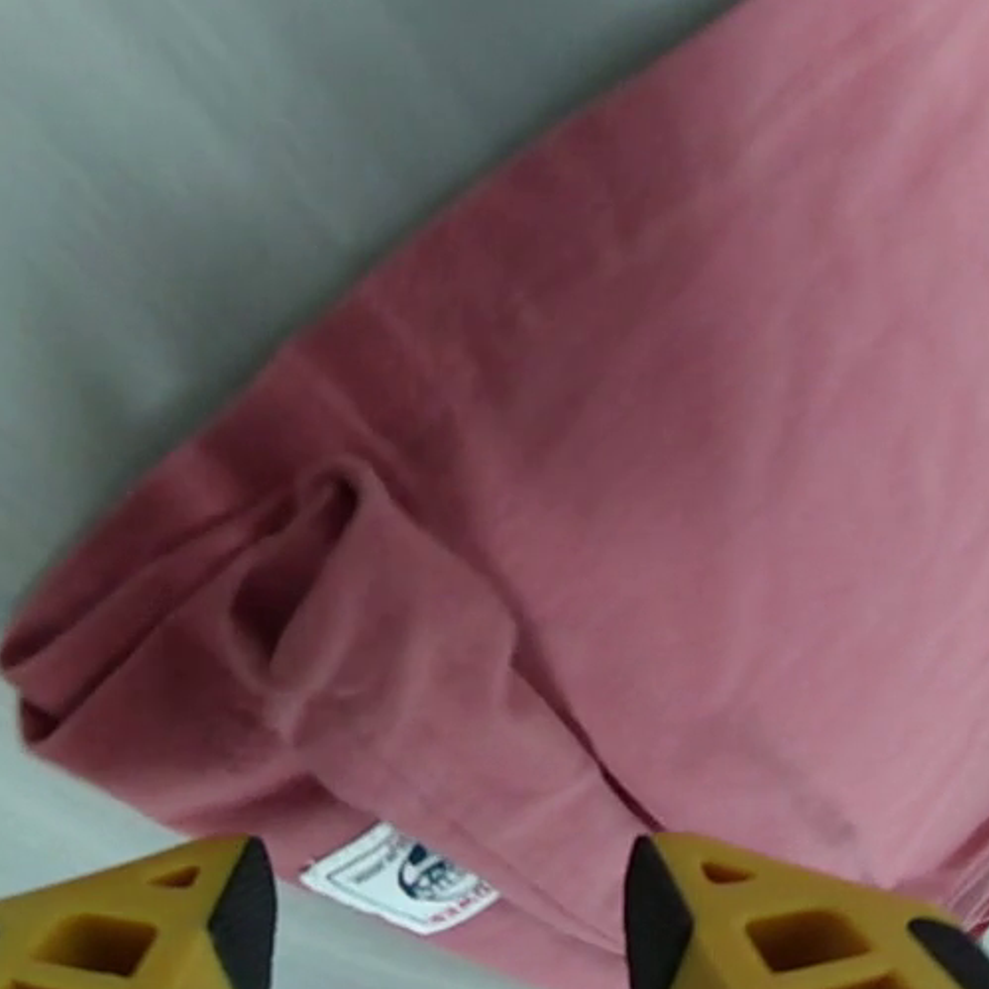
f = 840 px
Query: Which way in the image, up or down, should the robot move the white label seen at [383, 873] to put it at the pink cloth seen at [730, 488]? Return JSON.
Result: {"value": "up"}
Query: gripper needs to line up with the pink cloth seen at [730, 488]. which way should it move sideways, left or right? Return JSON.
Result: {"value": "right"}
Query: Where is the white label seen at [383, 873] relative to the pink cloth seen at [730, 488] in the image, left or right? Return JSON.
Result: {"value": "left"}
